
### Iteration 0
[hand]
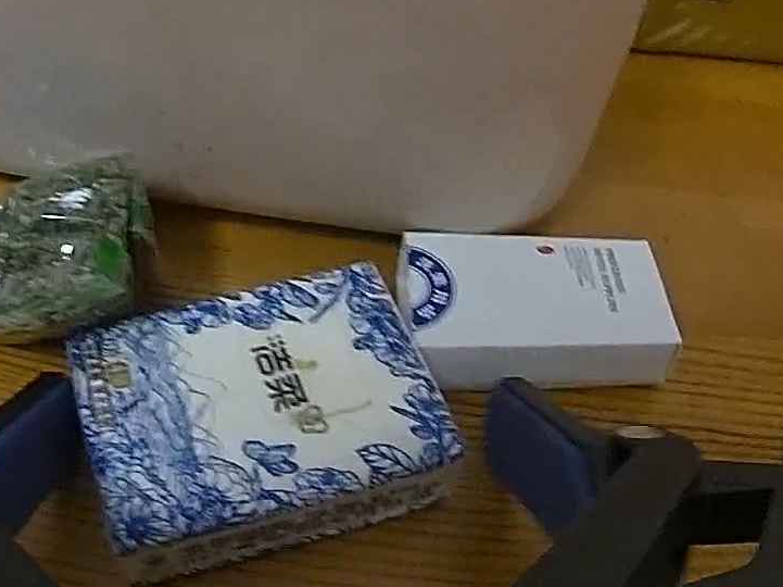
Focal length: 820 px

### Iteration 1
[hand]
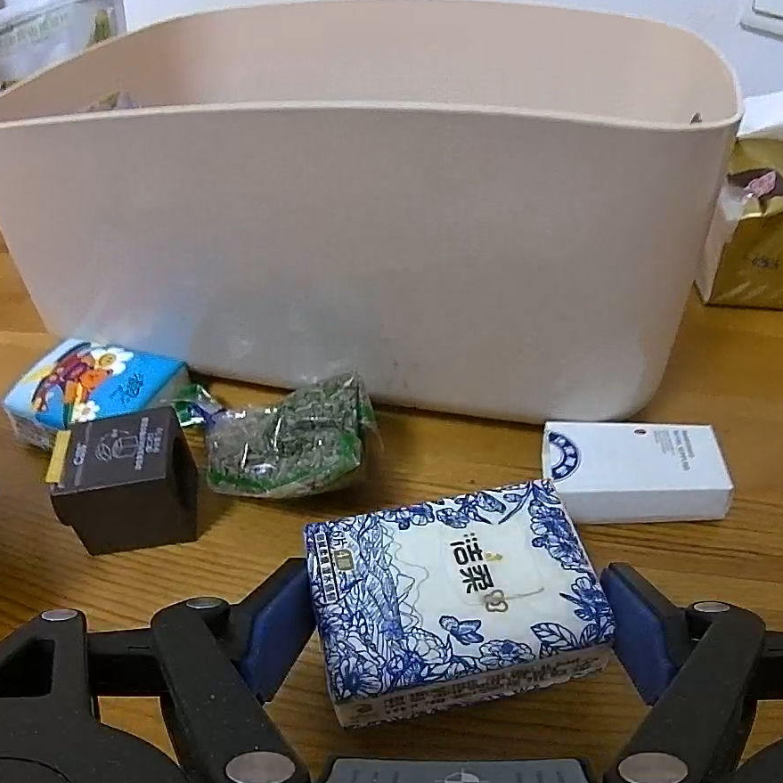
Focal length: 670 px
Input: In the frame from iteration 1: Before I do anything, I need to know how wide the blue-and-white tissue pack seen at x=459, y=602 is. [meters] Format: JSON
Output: {"estimate_m": 0.06}

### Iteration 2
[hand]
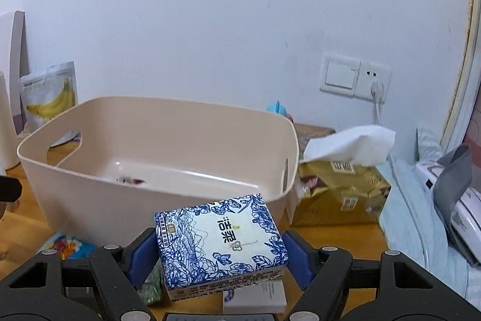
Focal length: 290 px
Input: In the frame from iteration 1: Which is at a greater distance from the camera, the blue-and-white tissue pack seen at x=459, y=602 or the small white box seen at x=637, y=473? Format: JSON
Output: {"estimate": "small white box"}
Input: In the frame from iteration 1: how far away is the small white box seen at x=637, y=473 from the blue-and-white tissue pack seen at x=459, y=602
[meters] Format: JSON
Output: {"estimate_m": 0.10}
